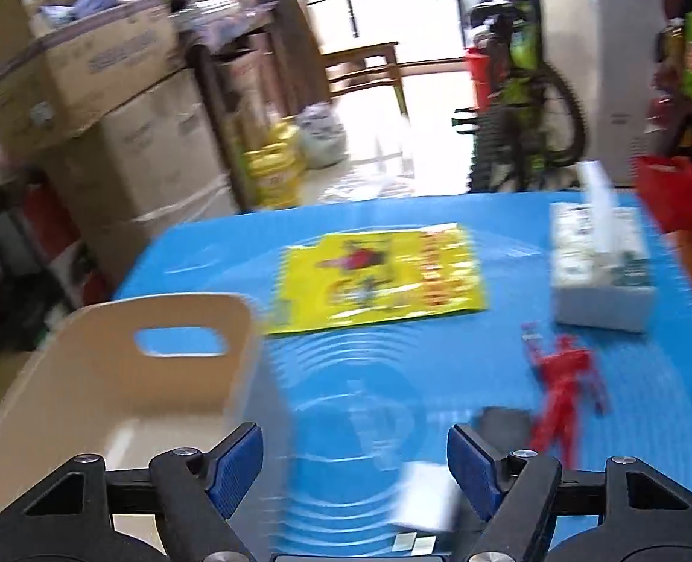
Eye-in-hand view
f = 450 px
The yellow packet at (382, 280) and the bin at (171, 377) sit about 22.3 centimeters from each other.
The Euclidean distance from the tissue box at (603, 282) to the surface at (32, 289) measures 121.7 centimeters.
From the lens, the bin at (171, 377) is about 35.7 centimeters away.
The camera is separated from the surface at (662, 271) by 38.8 centimeters.
